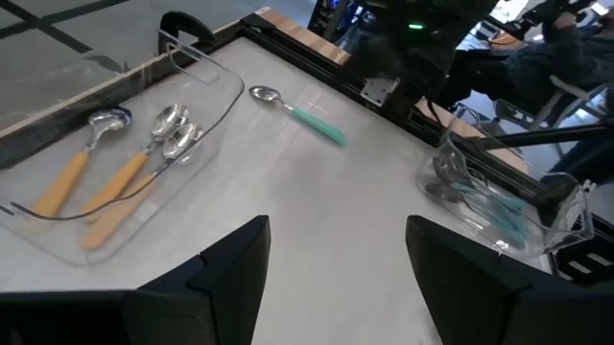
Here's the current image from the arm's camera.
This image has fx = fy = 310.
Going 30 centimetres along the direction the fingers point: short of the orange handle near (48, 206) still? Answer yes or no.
No.
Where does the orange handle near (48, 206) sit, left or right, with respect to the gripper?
Left.
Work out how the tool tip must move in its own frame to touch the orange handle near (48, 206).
Left 27.9 centimetres, then down 8.2 centimetres, then forward 18.7 centimetres.
